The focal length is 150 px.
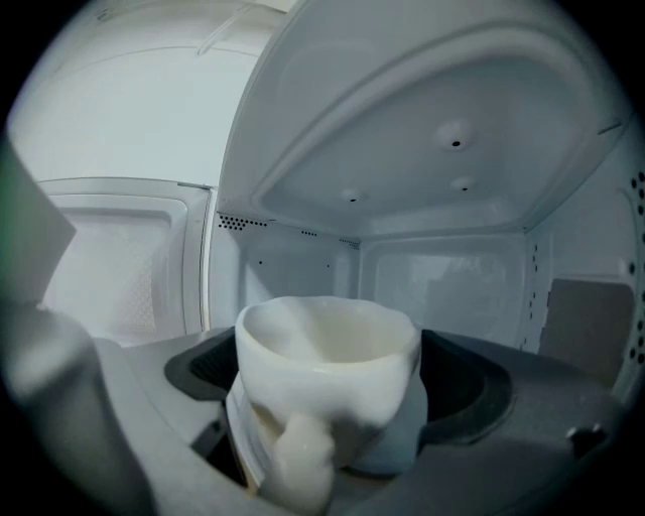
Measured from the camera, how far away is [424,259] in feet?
0.760

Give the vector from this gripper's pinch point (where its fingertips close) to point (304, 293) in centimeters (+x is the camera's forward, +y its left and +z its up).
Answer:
(15.0, 2.9, -1.0)

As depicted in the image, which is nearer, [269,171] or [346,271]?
[269,171]

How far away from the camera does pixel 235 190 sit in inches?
3.98

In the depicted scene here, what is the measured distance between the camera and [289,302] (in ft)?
0.381

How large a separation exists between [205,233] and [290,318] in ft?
0.462

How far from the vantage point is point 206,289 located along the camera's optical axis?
0.486ft

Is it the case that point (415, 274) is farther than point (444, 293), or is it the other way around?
point (415, 274)

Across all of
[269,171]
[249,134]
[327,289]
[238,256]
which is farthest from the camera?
[327,289]

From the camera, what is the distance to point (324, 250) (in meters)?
0.274

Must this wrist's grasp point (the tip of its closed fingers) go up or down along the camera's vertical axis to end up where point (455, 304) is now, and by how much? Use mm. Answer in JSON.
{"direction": "down", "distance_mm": 22}

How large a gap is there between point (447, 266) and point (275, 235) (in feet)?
0.880

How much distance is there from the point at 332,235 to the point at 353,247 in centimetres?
6.3

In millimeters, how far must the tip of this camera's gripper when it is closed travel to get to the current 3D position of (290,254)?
145

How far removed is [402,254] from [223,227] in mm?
284

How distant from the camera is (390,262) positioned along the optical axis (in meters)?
0.281

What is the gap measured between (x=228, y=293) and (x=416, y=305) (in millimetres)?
293

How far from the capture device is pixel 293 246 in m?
0.232

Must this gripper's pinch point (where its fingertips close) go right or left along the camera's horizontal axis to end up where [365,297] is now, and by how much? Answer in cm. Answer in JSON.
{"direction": "right", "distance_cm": 9.2}

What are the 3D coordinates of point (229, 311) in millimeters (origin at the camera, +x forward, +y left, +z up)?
(162, 118, -67)

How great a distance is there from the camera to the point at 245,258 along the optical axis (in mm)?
179

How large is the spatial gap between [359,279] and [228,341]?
27.6 centimetres

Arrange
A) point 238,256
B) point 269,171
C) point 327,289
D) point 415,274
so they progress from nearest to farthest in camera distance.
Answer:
point 269,171 < point 238,256 < point 415,274 < point 327,289

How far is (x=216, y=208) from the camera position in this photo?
14.9 cm

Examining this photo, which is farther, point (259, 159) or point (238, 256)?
point (238, 256)

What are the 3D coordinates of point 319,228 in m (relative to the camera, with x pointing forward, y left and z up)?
(0.228, 0.008, 0.044)

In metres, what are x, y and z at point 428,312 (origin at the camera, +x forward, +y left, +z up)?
(0.221, -0.176, -0.095)
